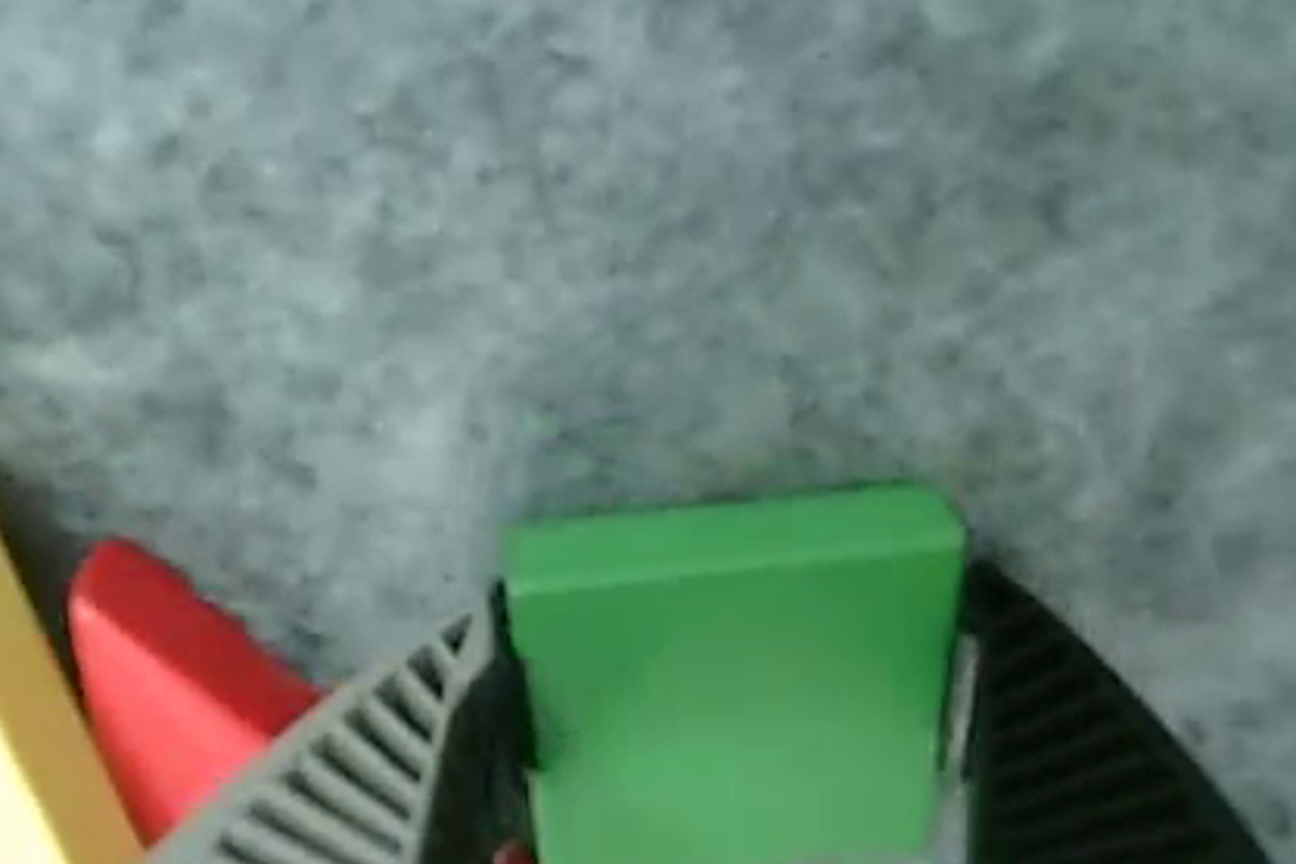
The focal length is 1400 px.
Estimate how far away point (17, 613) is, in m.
0.115
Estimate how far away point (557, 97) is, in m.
0.091
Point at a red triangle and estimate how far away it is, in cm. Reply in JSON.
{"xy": [200, 691], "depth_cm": 11.6}
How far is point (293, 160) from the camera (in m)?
0.094
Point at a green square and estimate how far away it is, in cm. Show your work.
Location: (735, 679)
Edges: (530, 714), (956, 668)
Span in pixels = √((956 - 530)² + (714 - 668)²) = 428 px
Real span ≈ 3.5 cm
Distance = focal length · real span / span in pixels = 1400 · 3.5 / 428 = 11.4 cm
